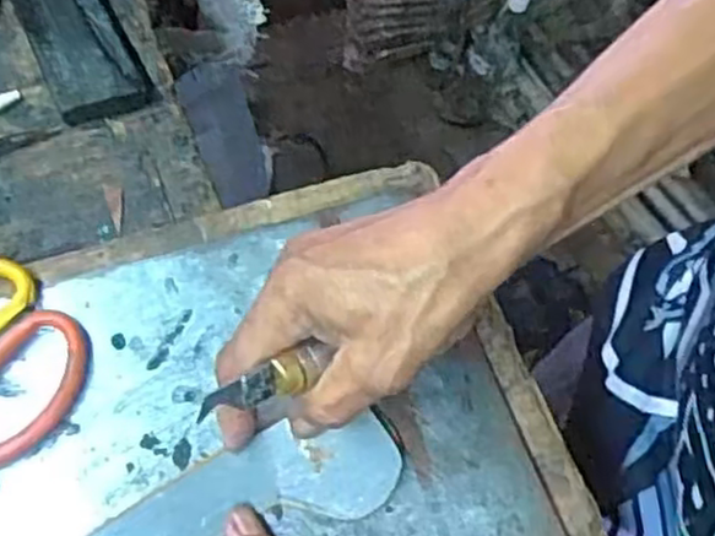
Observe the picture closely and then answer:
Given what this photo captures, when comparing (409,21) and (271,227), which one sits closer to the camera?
(271,227)

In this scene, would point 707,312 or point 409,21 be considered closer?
point 707,312

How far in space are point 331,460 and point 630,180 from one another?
0.563ft

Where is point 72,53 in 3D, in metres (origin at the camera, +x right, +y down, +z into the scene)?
(-0.171, -0.129, 0.517)

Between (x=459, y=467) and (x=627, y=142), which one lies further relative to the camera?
(x=459, y=467)

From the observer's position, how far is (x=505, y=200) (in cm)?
32.8

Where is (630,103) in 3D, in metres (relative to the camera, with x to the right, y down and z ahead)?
(0.102, -0.062, 0.333)

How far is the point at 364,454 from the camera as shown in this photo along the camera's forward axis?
15.23 inches

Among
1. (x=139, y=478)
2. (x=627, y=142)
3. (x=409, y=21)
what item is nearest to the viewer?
(x=627, y=142)

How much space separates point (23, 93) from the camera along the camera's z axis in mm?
507

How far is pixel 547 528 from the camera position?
0.385m

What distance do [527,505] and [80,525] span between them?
0.634 ft

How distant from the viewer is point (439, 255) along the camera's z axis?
1.076 feet

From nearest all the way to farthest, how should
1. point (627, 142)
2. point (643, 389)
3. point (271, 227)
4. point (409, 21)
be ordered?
point (627, 142)
point (271, 227)
point (643, 389)
point (409, 21)

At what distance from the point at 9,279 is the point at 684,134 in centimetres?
30.7

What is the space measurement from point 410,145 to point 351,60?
0.198m

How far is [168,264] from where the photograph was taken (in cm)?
42.6

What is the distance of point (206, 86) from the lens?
105.6 centimetres

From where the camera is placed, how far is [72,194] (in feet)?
1.572

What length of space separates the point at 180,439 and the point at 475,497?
0.435 feet

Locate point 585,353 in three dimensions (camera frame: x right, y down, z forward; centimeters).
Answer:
(15.2, 5.7, 59.6)

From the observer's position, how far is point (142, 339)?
411 millimetres

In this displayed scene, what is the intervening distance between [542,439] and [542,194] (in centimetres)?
13.6
